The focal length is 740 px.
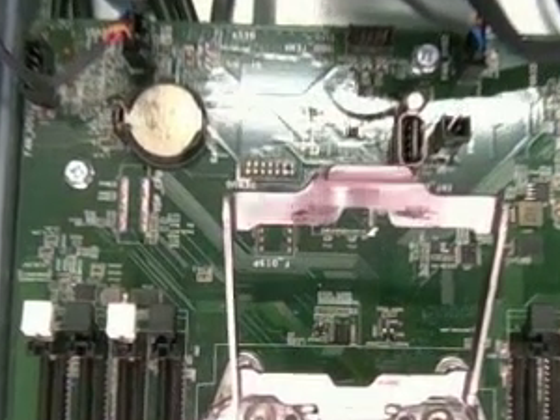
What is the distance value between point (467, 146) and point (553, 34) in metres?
0.04

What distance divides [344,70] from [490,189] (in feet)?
0.17

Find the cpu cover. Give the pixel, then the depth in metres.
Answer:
(361, 206), 0.151 metres

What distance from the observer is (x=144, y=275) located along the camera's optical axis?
0.20m

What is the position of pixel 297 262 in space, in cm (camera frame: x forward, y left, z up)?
(20.0, -0.5, -1.4)

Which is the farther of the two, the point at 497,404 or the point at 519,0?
the point at 519,0

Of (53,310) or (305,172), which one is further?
(305,172)

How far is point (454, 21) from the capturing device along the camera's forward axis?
0.726ft

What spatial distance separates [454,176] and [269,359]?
2.80 inches

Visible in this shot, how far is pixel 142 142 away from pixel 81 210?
25 millimetres

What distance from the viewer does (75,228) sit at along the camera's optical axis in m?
0.20

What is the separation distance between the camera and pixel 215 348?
0.20 meters

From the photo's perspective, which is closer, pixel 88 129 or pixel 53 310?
pixel 53 310

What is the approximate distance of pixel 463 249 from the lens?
0.656 ft

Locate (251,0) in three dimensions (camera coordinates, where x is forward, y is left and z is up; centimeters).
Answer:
(22.9, 0.8, 6.2)

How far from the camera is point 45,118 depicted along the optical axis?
0.686 ft

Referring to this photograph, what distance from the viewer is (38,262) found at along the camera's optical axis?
20.2cm

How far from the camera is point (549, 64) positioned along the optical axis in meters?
0.21
